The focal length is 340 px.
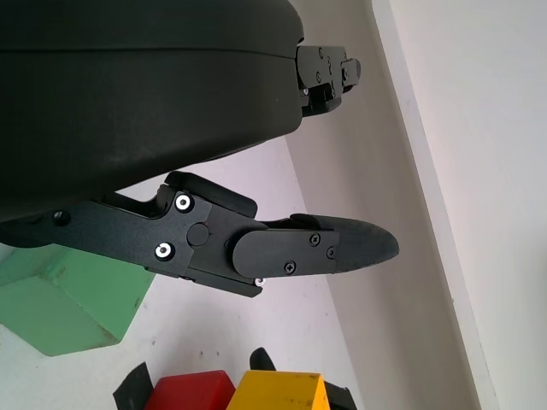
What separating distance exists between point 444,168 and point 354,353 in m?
0.426

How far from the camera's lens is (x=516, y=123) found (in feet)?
1.750

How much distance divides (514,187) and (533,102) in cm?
13.7

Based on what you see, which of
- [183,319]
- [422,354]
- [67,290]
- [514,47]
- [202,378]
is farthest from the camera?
[422,354]

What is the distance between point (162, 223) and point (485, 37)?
2.046 ft

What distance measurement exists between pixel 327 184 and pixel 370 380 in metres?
0.442

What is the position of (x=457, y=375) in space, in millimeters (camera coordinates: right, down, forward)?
(374, 351, 671)

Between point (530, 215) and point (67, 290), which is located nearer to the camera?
point (67, 290)

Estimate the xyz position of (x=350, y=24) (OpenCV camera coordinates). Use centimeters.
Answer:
(13.3, -30.3, 56.8)

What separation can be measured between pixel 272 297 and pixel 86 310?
0.322 metres

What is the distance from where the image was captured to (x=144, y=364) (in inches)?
8.19

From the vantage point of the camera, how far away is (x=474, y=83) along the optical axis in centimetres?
53.5

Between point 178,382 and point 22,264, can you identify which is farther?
point 178,382

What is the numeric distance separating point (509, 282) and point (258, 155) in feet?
1.654

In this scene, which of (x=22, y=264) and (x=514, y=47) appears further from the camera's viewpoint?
(x=514, y=47)

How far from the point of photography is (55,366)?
0.158 meters

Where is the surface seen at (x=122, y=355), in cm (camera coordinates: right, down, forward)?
(-8.8, 9.0, 19.5)

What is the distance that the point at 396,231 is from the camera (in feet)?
2.071

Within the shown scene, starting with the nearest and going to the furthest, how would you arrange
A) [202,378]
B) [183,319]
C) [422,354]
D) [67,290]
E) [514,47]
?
1. [67,290]
2. [202,378]
3. [183,319]
4. [514,47]
5. [422,354]

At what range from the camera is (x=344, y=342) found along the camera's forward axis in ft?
2.353

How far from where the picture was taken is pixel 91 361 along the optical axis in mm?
176

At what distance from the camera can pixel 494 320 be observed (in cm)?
62.3

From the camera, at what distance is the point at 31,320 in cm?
13.5
